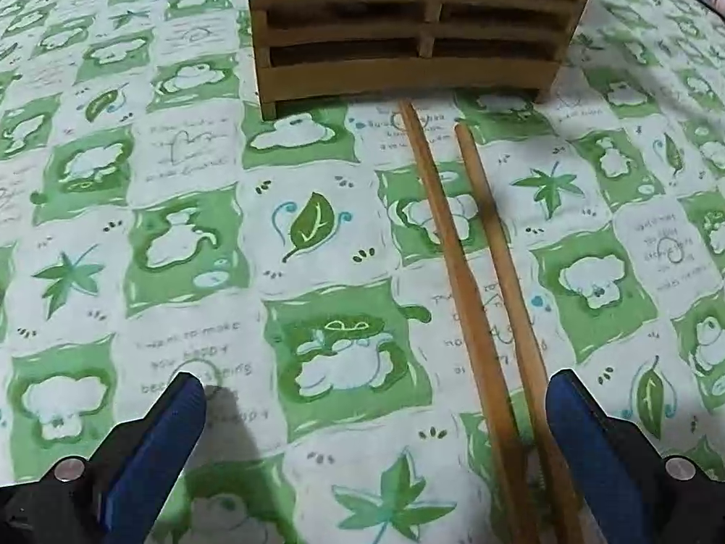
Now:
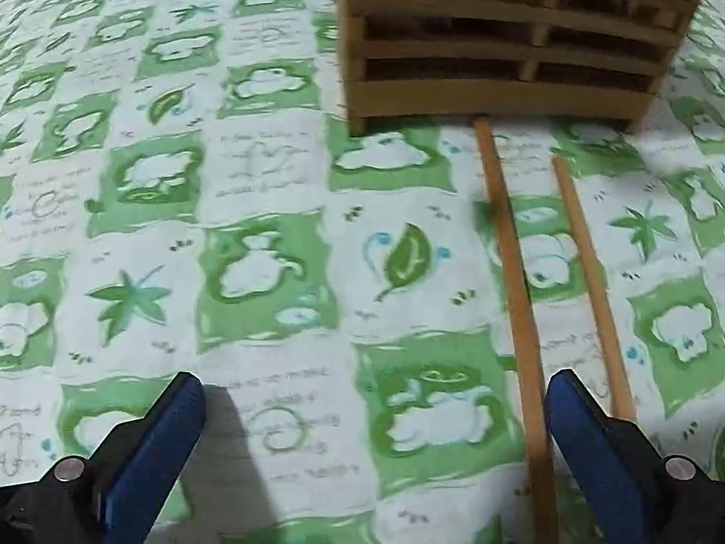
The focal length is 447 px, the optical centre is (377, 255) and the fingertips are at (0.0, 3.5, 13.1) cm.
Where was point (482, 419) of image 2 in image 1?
[384, 364]
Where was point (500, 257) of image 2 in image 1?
[401, 218]
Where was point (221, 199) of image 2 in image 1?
[149, 183]
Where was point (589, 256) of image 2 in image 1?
[490, 213]
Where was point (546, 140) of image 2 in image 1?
[450, 112]
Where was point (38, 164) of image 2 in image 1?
out of view
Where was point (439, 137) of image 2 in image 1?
[346, 115]
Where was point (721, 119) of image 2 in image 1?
[640, 85]
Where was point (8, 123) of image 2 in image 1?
out of view
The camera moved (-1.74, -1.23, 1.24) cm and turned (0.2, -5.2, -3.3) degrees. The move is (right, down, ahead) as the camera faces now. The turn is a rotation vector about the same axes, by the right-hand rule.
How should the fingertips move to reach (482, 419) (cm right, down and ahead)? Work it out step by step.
Match in image 1: (384, 364)
Lens distortion: too large to triangulate
Depth by eye ≈ 11.5 cm
Right of the camera ≈ 2.9 cm
Down from the camera ≈ 4.5 cm
Offset = (right, down, depth) - fingertips = (2.9, 4.5, 11.5) - (0.0, 3.5, 13.1) = (2.9, 1.0, -1.6) cm
Between the fingers? maybe
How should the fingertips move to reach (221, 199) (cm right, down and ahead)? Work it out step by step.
Match in image 1: (149, 183)
Lens distortion: too large to triangulate
Depth by eye ≈ 14.9 cm
Right of the camera ≈ -5.4 cm
Down from the camera ≈ -2.0 cm
Offset = (right, down, depth) - fingertips = (-5.4, -2.0, 14.9) - (0.0, 3.5, 13.1) = (-5.4, -5.5, 1.8) cm
Between the fingers? no
